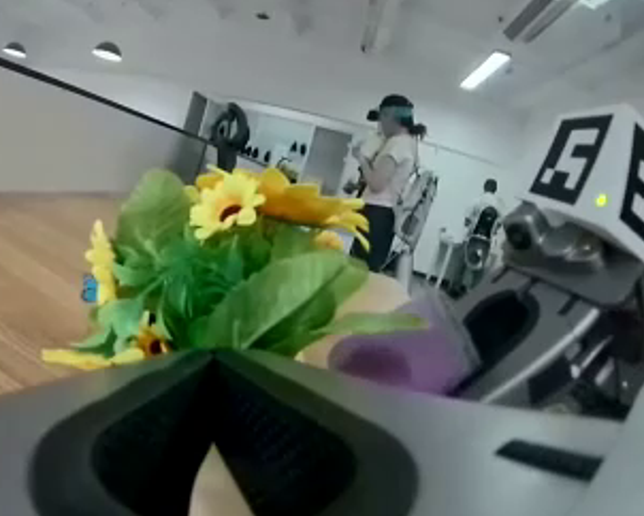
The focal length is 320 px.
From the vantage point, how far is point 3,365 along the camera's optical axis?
136 mm

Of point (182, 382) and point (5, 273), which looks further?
point (5, 273)

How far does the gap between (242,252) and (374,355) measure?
3.76 inches

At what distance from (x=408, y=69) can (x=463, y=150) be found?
159.9cm

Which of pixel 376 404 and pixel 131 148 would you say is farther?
pixel 131 148

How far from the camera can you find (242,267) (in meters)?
0.12

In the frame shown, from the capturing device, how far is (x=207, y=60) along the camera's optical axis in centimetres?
475.2

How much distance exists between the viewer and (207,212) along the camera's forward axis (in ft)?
0.42

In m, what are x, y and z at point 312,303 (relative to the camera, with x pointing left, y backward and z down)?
(0.004, -0.138, 0.019)

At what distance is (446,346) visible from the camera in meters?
0.17

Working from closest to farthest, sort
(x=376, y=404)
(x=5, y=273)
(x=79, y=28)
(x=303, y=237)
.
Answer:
(x=376, y=404) < (x=303, y=237) < (x=5, y=273) < (x=79, y=28)

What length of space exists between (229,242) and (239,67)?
595.1 centimetres

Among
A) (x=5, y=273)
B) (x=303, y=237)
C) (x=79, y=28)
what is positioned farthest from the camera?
(x=79, y=28)

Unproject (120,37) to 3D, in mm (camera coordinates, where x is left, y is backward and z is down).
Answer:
(3507, -4198, -4099)

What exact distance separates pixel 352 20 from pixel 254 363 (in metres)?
5.38

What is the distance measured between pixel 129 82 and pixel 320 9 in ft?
12.04

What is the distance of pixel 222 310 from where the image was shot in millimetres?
121

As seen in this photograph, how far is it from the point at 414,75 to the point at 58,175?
5683mm

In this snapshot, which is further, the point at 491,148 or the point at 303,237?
the point at 491,148

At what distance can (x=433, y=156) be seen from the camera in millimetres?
5293

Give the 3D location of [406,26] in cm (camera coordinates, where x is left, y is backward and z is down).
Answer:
(-140.3, -397.2, -312.7)

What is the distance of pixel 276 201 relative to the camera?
0.14 meters

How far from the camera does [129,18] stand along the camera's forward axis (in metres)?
4.11
